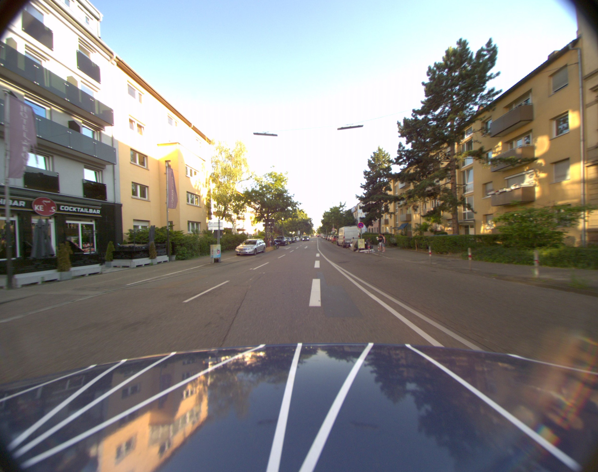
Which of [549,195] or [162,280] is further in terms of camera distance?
[549,195]

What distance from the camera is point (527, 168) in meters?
14.8

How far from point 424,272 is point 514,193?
478 inches

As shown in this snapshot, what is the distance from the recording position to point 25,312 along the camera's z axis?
5.64m

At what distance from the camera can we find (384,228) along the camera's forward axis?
47.9 m

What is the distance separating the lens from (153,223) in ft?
63.6

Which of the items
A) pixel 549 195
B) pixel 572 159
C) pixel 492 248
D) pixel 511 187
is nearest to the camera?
pixel 492 248

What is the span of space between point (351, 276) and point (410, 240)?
12.0 metres

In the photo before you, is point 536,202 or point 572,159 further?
point 536,202

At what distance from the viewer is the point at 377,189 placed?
3318 cm

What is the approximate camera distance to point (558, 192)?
12.9m

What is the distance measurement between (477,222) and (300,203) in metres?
17.8

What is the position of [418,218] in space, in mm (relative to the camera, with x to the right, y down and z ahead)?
(17388, -2865, 30950)

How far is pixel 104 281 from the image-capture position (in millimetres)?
9346

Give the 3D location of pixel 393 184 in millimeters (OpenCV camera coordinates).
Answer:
(18006, -10446, 40412)

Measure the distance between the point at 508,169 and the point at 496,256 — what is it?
10463 mm

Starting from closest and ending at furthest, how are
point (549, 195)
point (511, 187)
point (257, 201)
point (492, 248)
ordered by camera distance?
point (492, 248), point (549, 195), point (511, 187), point (257, 201)

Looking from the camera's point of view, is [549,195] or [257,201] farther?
[257,201]

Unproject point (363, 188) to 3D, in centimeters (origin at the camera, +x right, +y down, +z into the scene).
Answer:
(1087, -861, 3626)

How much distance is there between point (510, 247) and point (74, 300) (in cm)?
2044

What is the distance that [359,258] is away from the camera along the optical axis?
15251 mm

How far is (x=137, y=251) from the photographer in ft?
41.9

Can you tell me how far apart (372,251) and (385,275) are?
1049 cm
